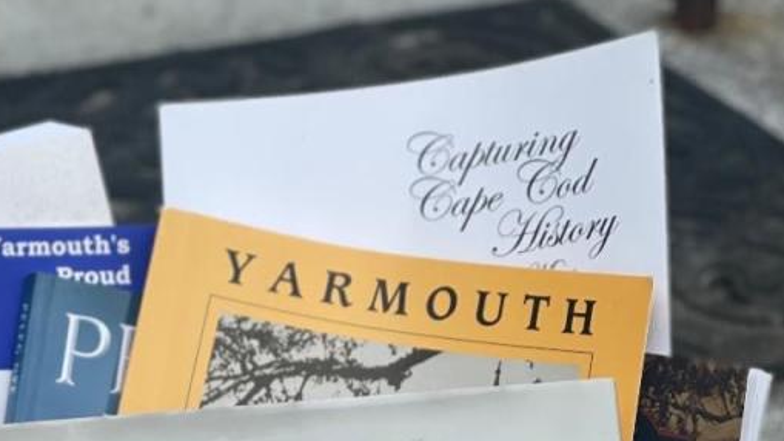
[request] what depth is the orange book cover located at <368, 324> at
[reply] 1.20 m
